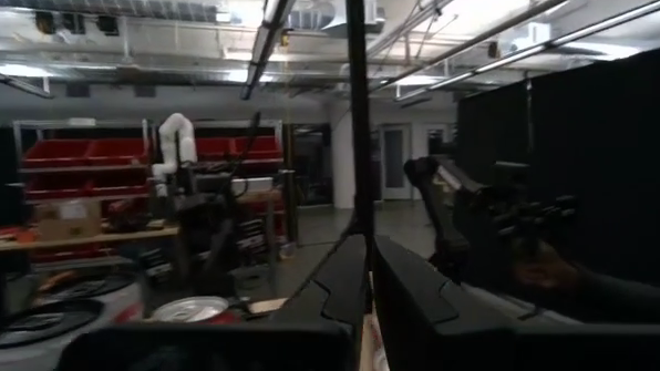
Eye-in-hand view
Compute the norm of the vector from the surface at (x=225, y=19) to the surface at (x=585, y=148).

3.045 metres.

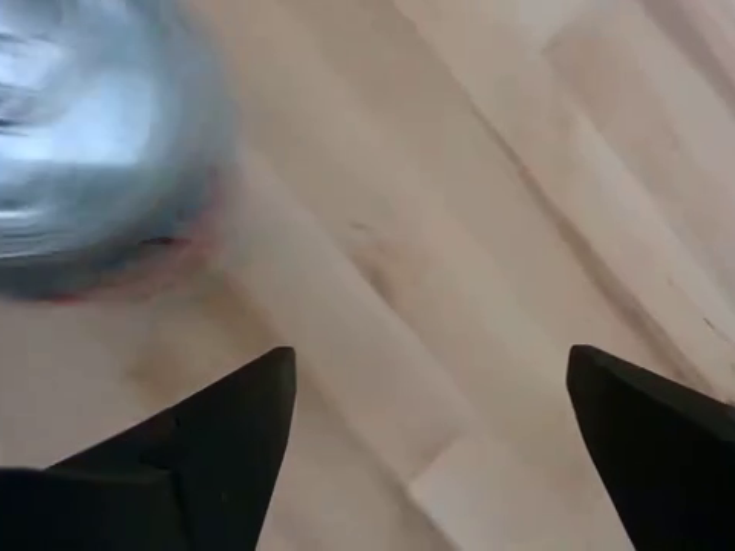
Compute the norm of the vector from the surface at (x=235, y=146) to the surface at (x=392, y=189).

0.067 metres.

